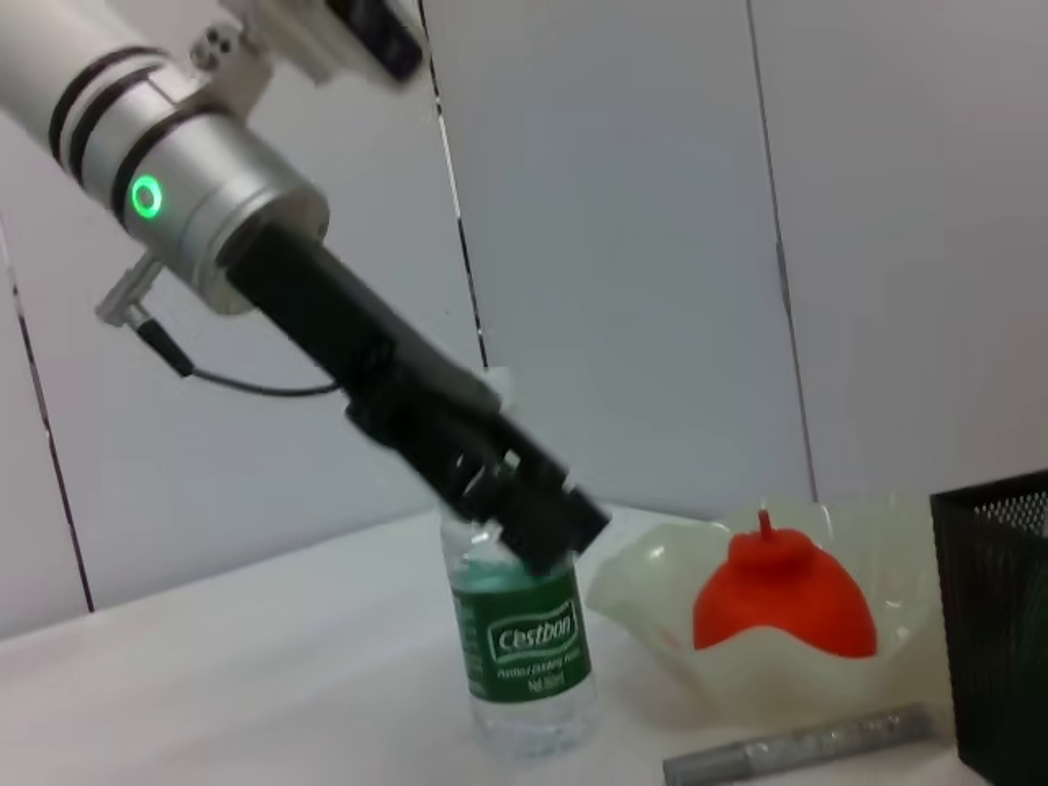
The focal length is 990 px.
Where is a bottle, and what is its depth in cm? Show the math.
Pixel: (529, 672)
Edge pixels: (463, 639), (582, 618)
Size in the image = √((582 − 463)² + (639 − 618)²) = 121 px
True size ≈ 5.5 cm
Depth = focal length × true size / size in the image = 990 × 5.5 / 121 = 45.0 cm
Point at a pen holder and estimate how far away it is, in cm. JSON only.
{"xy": [991, 536], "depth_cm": 34.2}
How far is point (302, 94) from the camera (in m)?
0.910
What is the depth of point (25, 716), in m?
0.626
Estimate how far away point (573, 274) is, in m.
0.866
